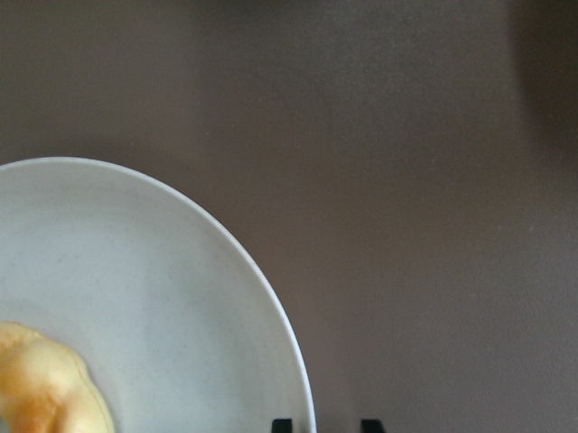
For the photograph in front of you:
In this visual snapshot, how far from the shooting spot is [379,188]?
0.165 m

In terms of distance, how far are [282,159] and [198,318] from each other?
0.074 m

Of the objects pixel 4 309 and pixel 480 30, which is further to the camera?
pixel 4 309

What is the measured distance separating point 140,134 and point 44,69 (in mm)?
60

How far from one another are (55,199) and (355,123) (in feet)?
0.424

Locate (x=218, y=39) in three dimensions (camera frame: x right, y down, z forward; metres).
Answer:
(-0.031, -0.076, 0.180)

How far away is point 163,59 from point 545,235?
0.562 ft

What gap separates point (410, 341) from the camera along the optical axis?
0.525ft

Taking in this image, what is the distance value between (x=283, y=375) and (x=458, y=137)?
11.4cm

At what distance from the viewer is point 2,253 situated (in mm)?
185

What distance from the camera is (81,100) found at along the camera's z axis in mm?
190

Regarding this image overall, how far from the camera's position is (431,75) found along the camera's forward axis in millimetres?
164

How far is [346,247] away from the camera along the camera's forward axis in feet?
0.545

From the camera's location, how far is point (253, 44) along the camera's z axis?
6.99 inches

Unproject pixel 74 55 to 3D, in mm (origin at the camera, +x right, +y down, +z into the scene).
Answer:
(-100, -74, 192)

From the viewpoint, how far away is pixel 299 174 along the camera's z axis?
0.171m

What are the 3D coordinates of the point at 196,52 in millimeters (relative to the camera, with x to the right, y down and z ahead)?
(-41, -71, 182)

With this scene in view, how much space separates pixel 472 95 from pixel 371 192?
54 millimetres

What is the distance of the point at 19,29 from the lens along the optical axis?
0.198 metres
